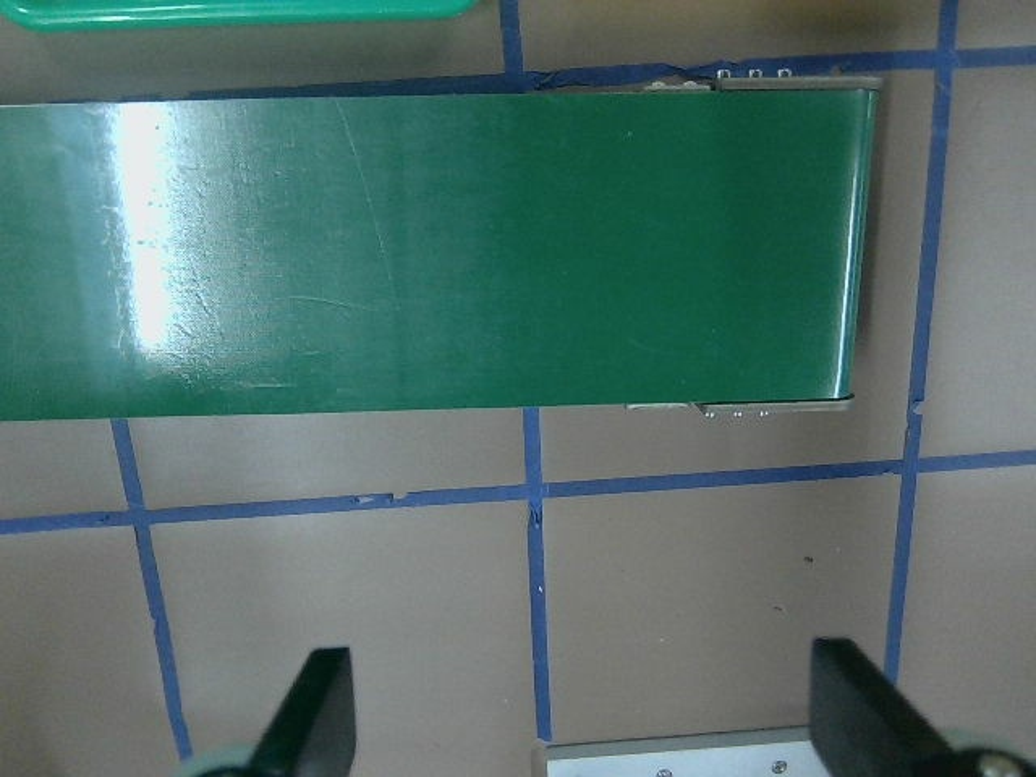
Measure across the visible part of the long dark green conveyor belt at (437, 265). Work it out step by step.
True size ≈ 14.6 cm
Edge pixels: (433, 98), (441, 407)
Size in pixels = √((441 − 433)² + (407 − 98)²) = 309 px
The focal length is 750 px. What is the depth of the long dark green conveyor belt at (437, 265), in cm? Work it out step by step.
Distance = focal length × true size / size in pixels = 750 × 14.6 / 309 = 35.4 cm
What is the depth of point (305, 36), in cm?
39.7
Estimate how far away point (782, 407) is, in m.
0.39
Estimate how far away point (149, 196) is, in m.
0.35
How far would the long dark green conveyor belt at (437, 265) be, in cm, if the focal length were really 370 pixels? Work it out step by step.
Distance = focal length × true size / size in pixels = 370 × 14.6 / 309 = 17.5 cm
